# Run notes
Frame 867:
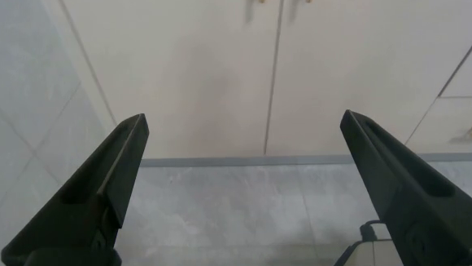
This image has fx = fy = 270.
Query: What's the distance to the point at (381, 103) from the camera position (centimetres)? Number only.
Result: 67.1
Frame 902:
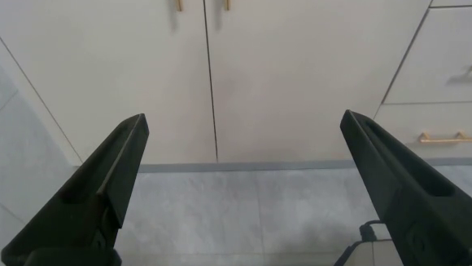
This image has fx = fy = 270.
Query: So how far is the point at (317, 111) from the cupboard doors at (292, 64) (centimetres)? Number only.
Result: 15.3
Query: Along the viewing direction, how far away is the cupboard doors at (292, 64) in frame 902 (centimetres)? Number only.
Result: 55.6
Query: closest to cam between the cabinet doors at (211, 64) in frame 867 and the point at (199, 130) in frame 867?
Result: cabinet doors at (211, 64) in frame 867
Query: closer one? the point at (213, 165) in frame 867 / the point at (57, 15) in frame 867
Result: point at (57, 15) in frame 867
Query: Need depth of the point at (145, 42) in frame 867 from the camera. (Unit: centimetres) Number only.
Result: 51.8
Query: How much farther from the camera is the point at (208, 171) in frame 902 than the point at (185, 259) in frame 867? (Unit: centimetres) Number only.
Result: 19.4
